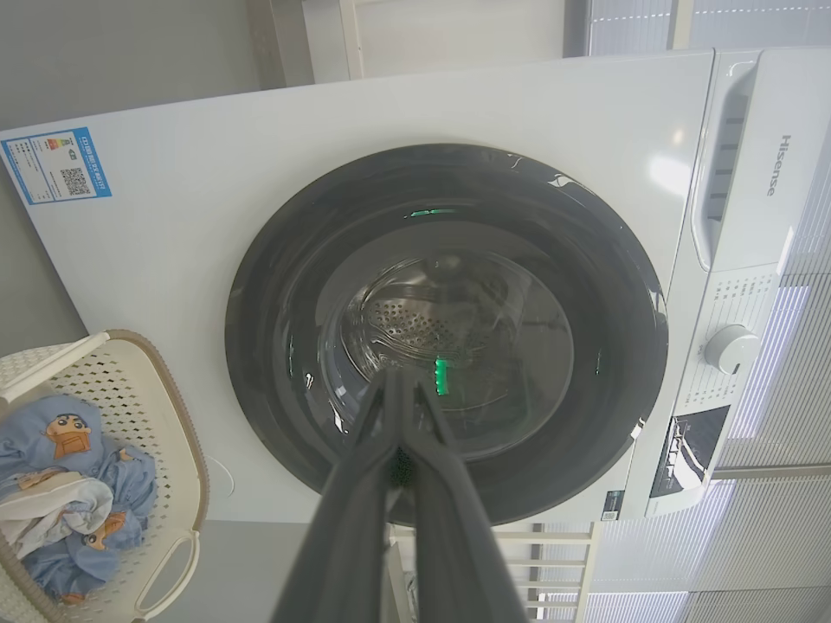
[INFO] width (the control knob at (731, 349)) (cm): 5.2
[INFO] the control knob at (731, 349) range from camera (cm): 47.0
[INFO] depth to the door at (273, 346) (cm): 48.0
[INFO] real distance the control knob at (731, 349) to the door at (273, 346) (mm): 510
